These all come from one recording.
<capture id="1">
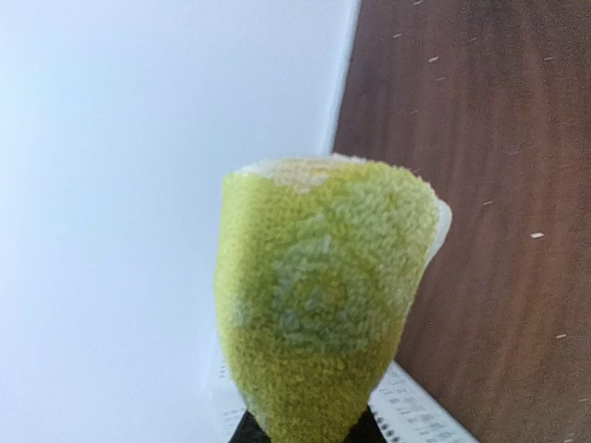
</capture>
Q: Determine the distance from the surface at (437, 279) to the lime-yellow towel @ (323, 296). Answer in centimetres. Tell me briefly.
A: Roughly 23.5 cm in a straight line.
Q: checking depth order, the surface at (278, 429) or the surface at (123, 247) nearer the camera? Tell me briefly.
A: I'd say the surface at (278, 429).
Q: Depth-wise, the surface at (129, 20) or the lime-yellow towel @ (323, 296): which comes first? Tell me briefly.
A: Looks like the lime-yellow towel @ (323, 296).
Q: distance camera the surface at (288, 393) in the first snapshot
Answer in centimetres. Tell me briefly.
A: I'd estimate 5.9 cm.
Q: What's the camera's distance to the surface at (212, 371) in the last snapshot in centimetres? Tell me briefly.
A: Somewhere near 40.8 cm.
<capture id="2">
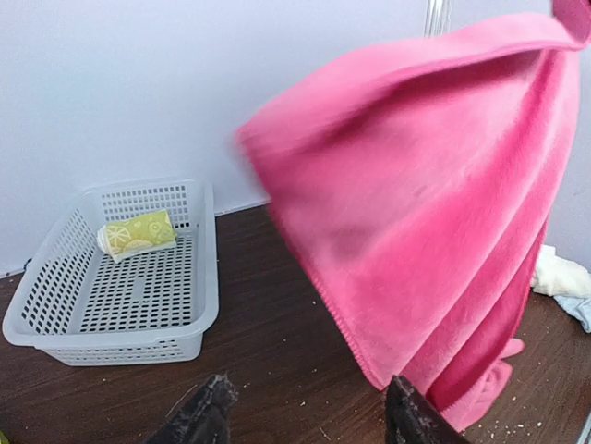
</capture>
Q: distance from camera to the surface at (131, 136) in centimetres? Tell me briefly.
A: Depth: 48.2 cm.
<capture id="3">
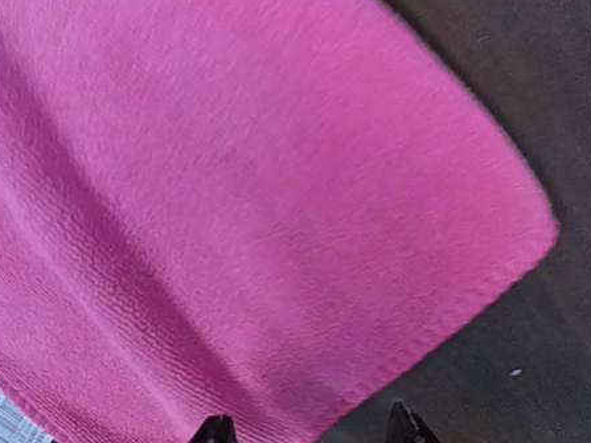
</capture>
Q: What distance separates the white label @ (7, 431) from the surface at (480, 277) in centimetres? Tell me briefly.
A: Approximately 16.1 cm.
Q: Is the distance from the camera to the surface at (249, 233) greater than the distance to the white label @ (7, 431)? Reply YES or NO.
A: NO
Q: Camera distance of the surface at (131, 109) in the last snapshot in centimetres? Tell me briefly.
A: 9.5 cm or so.
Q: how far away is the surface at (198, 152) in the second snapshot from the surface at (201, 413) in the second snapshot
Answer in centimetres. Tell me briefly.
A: Around 56.8 cm.
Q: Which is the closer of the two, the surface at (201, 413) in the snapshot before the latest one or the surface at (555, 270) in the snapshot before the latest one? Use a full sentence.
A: The surface at (201, 413) in the snapshot before the latest one is closer.
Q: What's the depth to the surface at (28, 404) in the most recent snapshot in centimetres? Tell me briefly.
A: Its depth is about 11.4 cm.
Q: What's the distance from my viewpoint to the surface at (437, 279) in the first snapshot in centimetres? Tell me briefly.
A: About 26.1 cm from the camera.
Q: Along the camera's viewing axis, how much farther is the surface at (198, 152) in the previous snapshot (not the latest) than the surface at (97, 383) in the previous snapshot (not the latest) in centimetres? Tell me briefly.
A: It's 27.5 cm deeper.
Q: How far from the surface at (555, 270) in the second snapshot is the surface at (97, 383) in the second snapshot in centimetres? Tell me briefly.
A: Close to 74.7 cm.
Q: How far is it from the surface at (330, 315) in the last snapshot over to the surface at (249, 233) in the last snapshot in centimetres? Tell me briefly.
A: roughly 2.9 cm
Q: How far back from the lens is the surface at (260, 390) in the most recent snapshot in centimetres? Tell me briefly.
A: Looks like 11.6 cm.
